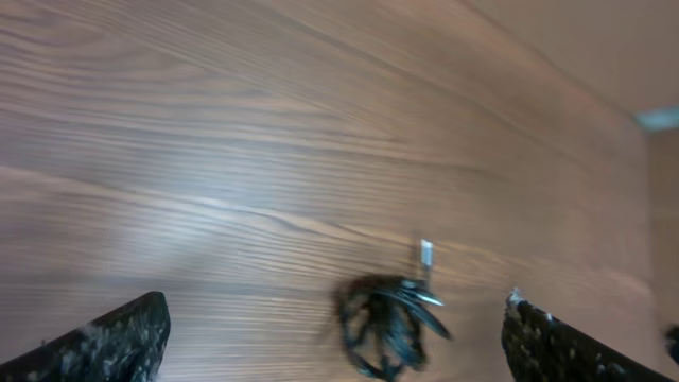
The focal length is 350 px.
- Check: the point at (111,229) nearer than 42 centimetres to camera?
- Yes
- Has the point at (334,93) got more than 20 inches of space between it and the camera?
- No
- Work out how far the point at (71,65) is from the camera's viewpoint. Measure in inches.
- 10.6 inches
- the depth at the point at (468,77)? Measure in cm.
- 52.2 centimetres
